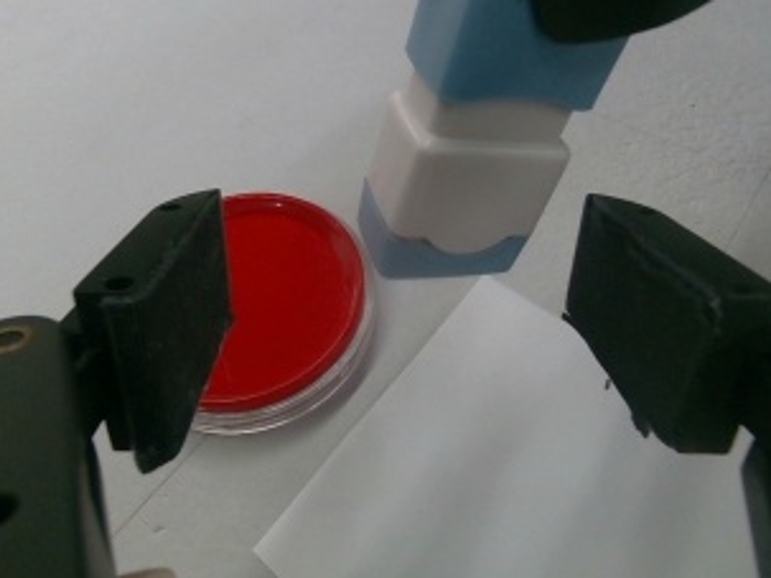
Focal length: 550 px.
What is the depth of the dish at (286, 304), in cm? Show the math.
Actual size ≈ 7.1 cm
Edge pixels: (273, 427), (305, 203)
Size in the image = sqrt((305 - 273)^2 + (427 - 203)^2) = 226 px
Depth = focal length * actual size / size in the image = 550 * 7.1 / 226 = 17.3 cm
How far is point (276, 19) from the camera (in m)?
0.272
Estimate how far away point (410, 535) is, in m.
0.138
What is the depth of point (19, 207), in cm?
21.3
